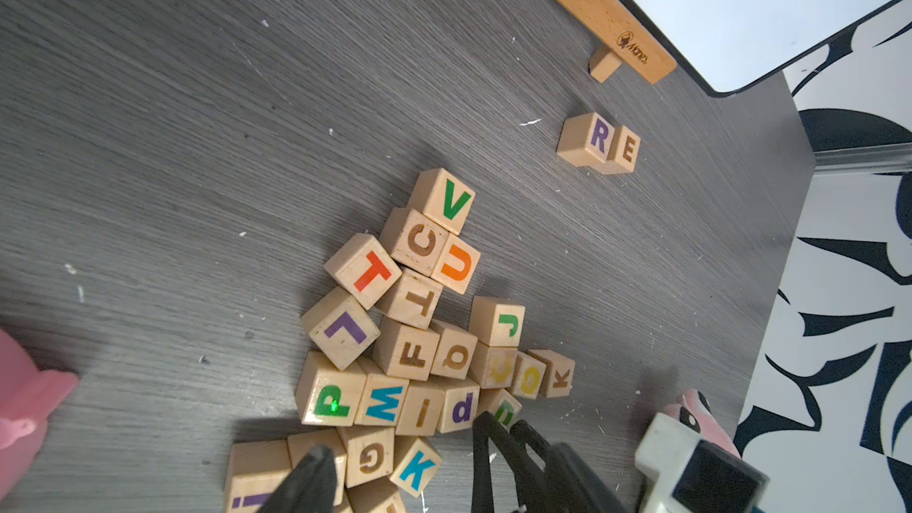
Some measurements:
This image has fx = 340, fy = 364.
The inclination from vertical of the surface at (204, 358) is 90°.
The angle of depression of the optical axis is 55°.
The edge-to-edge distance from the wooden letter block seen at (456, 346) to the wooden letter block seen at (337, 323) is 4.5 centimeters.
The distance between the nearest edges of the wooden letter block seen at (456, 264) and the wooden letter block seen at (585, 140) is 12.7 centimeters.
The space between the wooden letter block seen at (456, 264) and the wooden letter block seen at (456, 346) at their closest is 2.1 centimeters.
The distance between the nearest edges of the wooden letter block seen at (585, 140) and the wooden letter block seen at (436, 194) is 11.8 centimeters.
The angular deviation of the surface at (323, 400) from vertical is 86°.
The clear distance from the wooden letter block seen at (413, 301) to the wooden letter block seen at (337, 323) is 0.9 centimeters.
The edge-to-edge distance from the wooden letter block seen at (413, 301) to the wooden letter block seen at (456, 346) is 1.2 centimeters.
